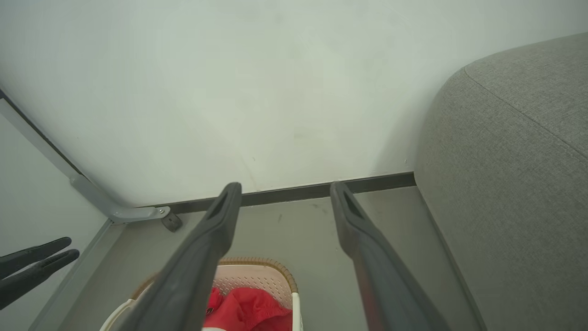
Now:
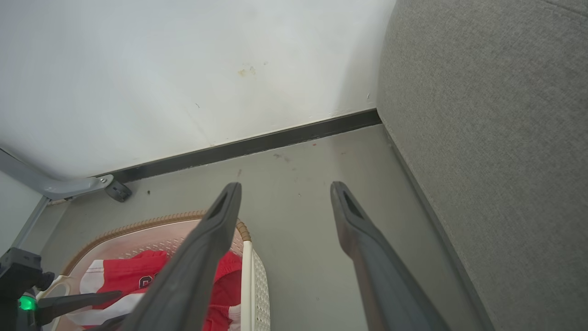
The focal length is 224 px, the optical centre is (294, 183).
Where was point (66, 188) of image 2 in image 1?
[130, 214]
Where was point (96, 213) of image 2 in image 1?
[149, 239]
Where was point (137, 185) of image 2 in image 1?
[188, 218]
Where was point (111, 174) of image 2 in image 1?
[168, 206]
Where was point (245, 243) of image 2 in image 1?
[294, 295]
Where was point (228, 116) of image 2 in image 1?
[277, 168]
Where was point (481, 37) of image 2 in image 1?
[510, 153]
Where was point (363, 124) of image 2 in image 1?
[399, 185]
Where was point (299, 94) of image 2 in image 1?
[342, 156]
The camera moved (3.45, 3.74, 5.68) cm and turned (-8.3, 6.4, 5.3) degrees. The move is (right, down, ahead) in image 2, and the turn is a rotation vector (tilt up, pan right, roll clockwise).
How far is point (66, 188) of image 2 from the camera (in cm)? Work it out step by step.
Match in image 1: (130, 214)
Lens distortion: too large to triangulate
Depth by eye ≈ 56.5 cm
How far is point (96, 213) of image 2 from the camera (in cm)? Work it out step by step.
Match in image 1: (149, 239)
Lens distortion: too large to triangulate
Depth by eye ≈ 59.6 cm
